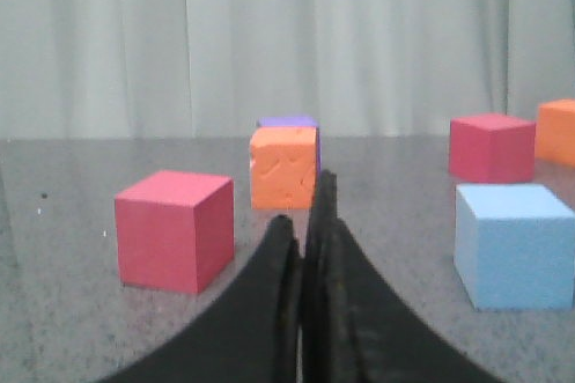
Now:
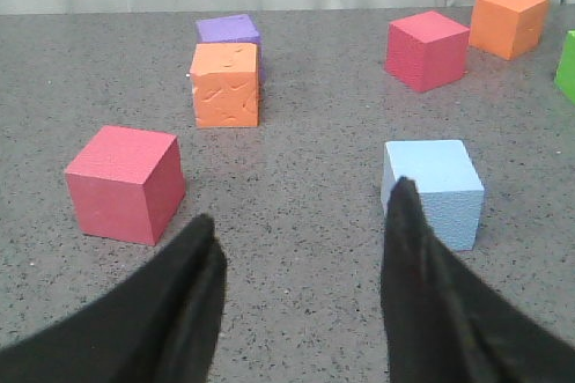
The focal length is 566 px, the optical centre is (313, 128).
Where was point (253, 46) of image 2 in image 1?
[313, 130]
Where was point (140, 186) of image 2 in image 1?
[192, 211]
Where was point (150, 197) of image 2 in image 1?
[200, 234]
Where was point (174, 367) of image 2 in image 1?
on the gripper
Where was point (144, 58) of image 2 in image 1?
[202, 164]
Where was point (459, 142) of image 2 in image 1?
[541, 189]
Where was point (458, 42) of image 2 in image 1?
[526, 135]
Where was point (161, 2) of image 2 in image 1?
[224, 128]
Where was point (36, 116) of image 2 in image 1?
[91, 200]
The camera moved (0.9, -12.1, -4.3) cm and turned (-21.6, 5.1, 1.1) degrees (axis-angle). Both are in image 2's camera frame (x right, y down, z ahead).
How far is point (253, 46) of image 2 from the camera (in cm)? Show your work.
Same point in image 1: (313, 130)
Lens distortion: small
Without the rotation = (313, 130) rotated by (21.6, -5.1, -1.1) degrees = (258, -94)
Disparity in y = -94 - 46 = -140 px
Pixels from centre = -94 - 128 = -222 px
Depth = (focal length × move down - pixels from centre × move ahead) / disparity = (566 × (-12.1) - (-222) × (-4.3)) / (-140) = (-6848.6 - 954.6) / (-140) = -7803.2 / (-140) = 55.7 cm
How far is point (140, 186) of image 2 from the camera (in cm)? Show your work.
Same point in image 1: (192, 211)
Lens distortion: small
Without the rotation = (192, 211) rotated by (21.6, -5.1, -1.1) degrees = (135, -3)
Disparity in y = -3 - 186 = -189 px
Pixels from centre = -3 - 128 = -131 px
Depth = (focal length × move down - pixels from centre × move ahead) / disparity = (566 × (-12.1) - (-131) × (-4.3)) / (-189) = (-6848.6 - 563.3) / (-189) = -7411.9 / (-189) = 39.2 cm
